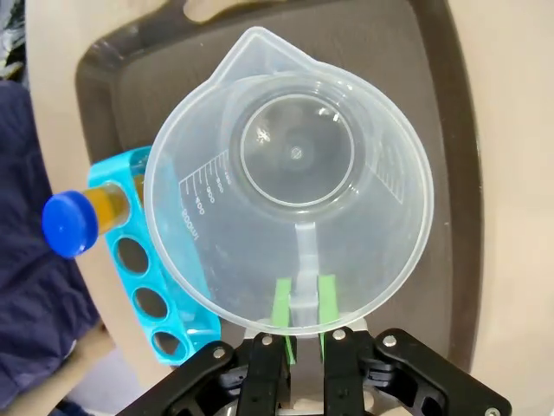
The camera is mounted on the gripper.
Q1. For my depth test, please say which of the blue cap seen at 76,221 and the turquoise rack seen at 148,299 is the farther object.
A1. The turquoise rack.

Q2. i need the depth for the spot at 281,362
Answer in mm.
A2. About 92 mm.

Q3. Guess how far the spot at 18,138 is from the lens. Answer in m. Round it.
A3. About 0.27 m.

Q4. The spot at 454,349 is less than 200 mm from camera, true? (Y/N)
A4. N.

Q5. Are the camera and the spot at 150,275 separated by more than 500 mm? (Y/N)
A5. N.

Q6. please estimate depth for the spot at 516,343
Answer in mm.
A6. About 261 mm.

